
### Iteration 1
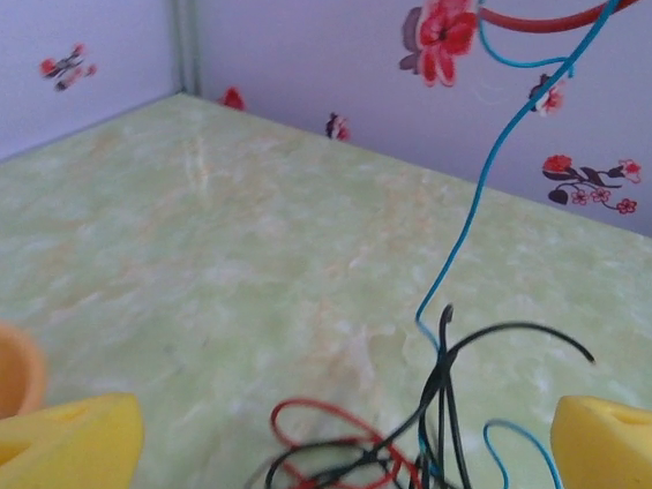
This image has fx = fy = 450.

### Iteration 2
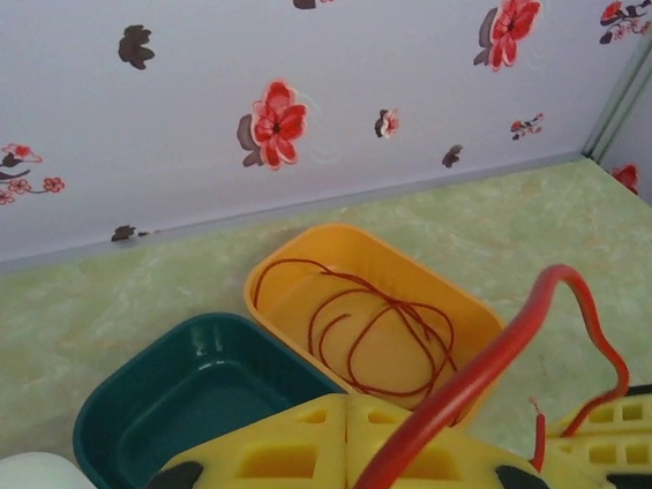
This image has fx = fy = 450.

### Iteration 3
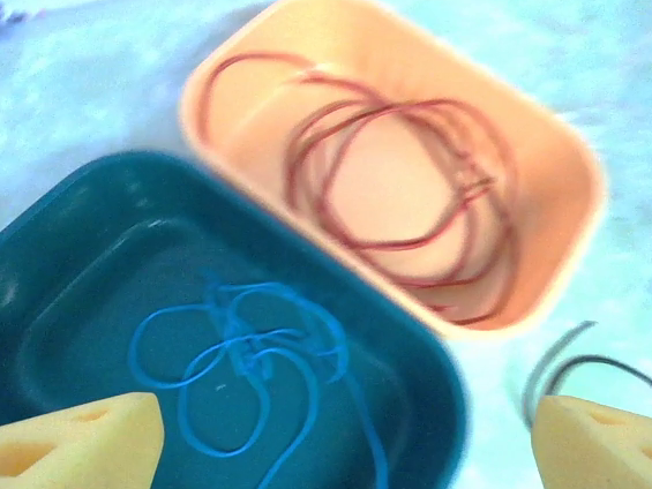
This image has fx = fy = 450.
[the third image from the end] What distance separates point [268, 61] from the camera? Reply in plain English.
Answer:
Roughly 63.7 centimeters from the viewpoint.
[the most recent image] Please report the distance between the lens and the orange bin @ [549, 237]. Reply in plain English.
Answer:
28.7 centimeters, roughly.
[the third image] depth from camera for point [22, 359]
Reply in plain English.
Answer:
I'd estimate 25.8 centimeters.
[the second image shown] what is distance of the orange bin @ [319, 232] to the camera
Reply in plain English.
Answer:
Maybe 50.3 centimeters.
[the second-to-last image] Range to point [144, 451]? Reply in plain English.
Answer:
Maybe 38.2 centimeters.
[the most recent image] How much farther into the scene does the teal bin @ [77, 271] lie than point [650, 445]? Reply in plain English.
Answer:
The teal bin @ [77, 271] is farther by 20.8 centimeters.
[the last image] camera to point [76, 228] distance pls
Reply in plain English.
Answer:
Depth: 25.7 centimeters.
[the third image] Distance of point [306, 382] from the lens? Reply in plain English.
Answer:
27.0 centimeters or so.
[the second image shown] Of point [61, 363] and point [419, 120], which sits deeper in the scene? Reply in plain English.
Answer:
Point [419, 120], I'd say.
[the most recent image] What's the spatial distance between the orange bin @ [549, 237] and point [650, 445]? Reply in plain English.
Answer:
24.2 centimeters or so.
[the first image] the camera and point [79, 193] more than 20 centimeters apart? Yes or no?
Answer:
yes
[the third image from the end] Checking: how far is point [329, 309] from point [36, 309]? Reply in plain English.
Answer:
Estimated: 20.3 centimeters.
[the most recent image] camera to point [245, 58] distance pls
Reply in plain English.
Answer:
It's roughly 29.5 centimeters from the lens.
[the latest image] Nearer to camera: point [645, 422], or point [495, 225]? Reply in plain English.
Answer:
point [645, 422]
